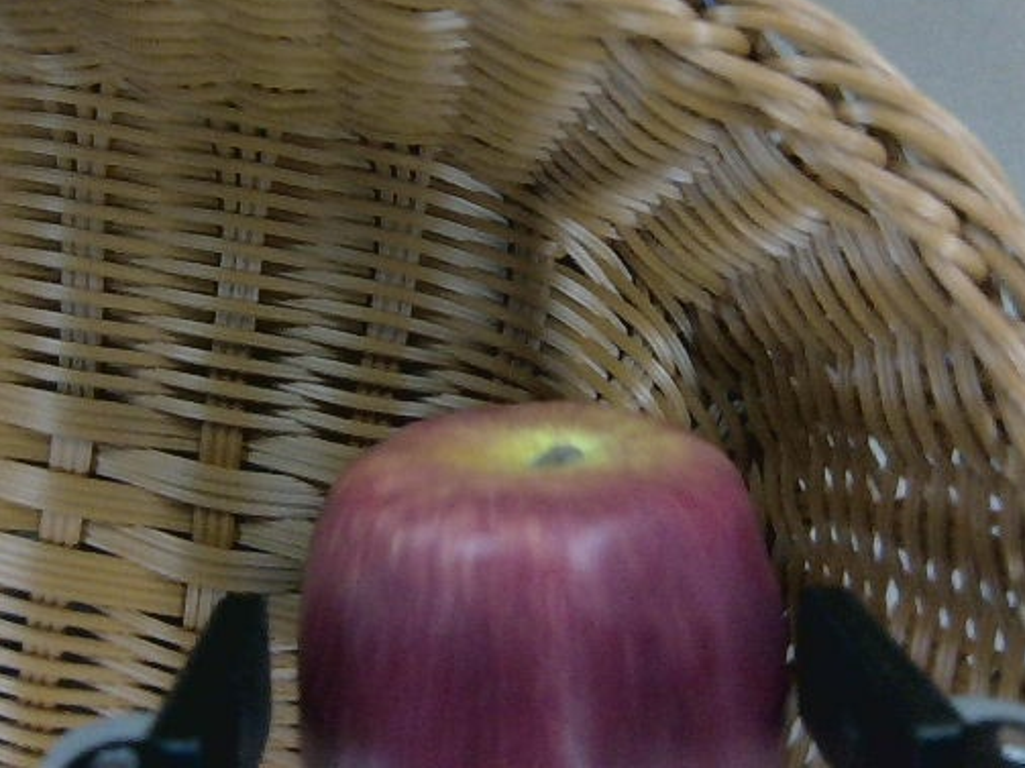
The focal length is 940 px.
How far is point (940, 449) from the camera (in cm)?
15.6
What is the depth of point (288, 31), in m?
0.164
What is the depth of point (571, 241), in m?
0.195
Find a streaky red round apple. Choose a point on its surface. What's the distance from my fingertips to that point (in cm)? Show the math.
Where the fingertips would meet: pixel (530, 626), depth ≈ 16.0 cm
Streaky red round apple: pixel (543, 589), depth ≈ 12.7 cm
Forward = object depth - fingertip depth = 12.7 - 16.0 = -3.3 cm
Right of the fingertips ≈ -0.1 cm
Down from the fingertips ≈ -1.7 cm
Total distance = sqrt(forward^2 + right^2 + down^2) = sqrt((-3.3)^2 + (-0.1)^2 + (-1.7)^2) = 3.7 cm
